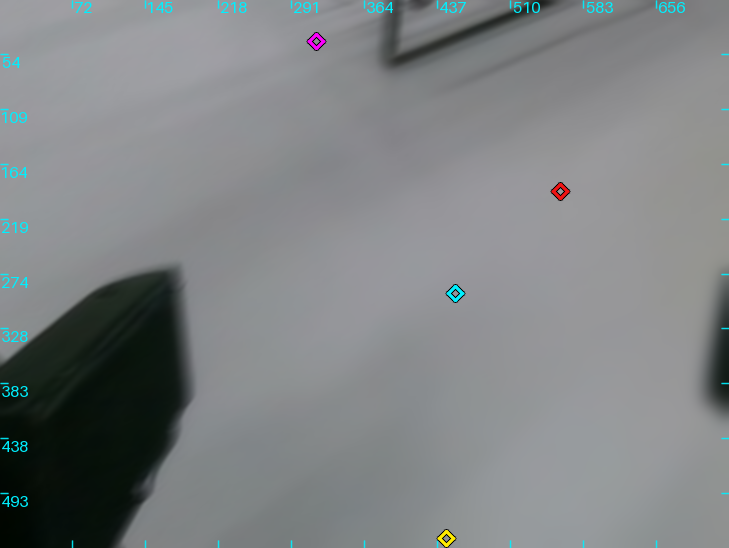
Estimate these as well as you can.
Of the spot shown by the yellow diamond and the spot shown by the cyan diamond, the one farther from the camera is the spot shown by the cyan diamond.
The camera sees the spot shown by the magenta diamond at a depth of 27.1 centimeters.
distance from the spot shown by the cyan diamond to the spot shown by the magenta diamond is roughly 14.1 centimeters
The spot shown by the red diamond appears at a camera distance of 22.9 centimeters.
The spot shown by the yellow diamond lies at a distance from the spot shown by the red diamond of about 13.3 centimeters.
